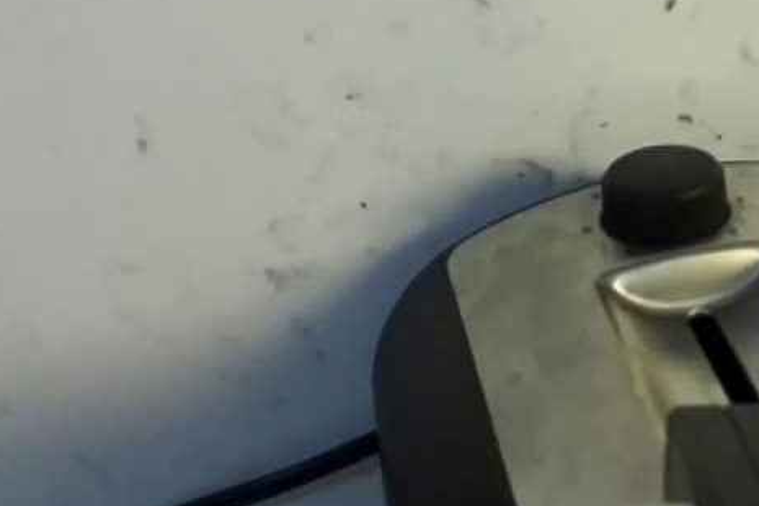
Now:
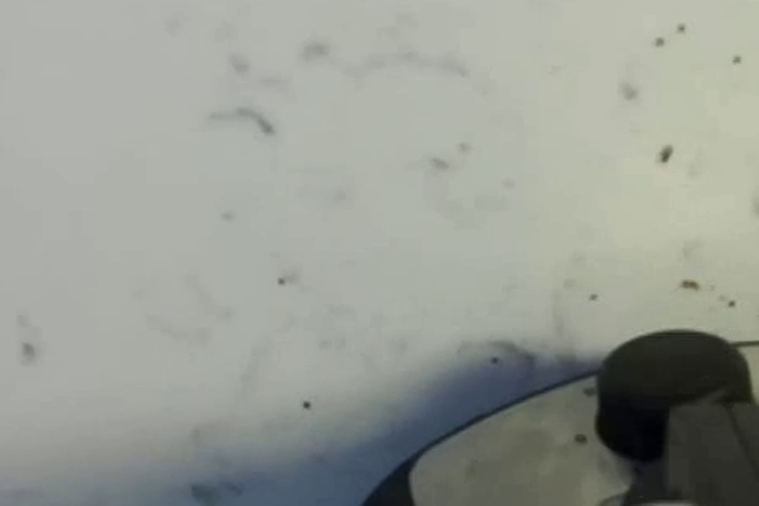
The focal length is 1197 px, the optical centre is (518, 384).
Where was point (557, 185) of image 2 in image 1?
[578, 26]
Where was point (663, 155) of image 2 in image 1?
[668, 4]
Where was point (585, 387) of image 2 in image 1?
[592, 193]
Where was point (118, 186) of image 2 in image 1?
[221, 9]
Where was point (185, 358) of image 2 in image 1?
[267, 158]
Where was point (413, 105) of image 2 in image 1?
out of view
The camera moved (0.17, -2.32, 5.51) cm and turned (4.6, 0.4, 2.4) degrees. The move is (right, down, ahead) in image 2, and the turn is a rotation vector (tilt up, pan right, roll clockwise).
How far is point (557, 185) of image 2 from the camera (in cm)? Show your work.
Match in image 1: (578, 26)
Lens distortion: small
Corrected for the turn = (578, 26) rotated by (-4.6, -0.4, -2.4) degrees = (556, 127)
Disparity in y = 127 − 185 = -58 px
Pixels from centre = 127 − 384 = -257 px
Depth = (focal length × move down − pixels from centre × move ahead) / disparity = (1197 × (-2.32) − (-257) × 5.51) / (-58) = (-2777.04 − (-1416.07)) / (-58) = -1360.97 / (-58) = 23.5 cm
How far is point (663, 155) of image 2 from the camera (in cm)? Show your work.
Match in image 1: (668, 4)
Lens distortion: small
Corrected for the turn = (668, 4) rotated by (-4.6, -0.4, -2.4) degrees = (643, 102)
Disparity in y = 102 − 155 = -53 px
Pixels from centre = 102 − 384 = -282 px
Depth = (focal length × move down − pixels from centre × move ahead) / disparity = (1197 × (-2.32) − (-282) × 5.51) / (-53) = (-2777.04 − (-1553.82)) / (-53) = -1223.22 / (-53) = 23.1 cm
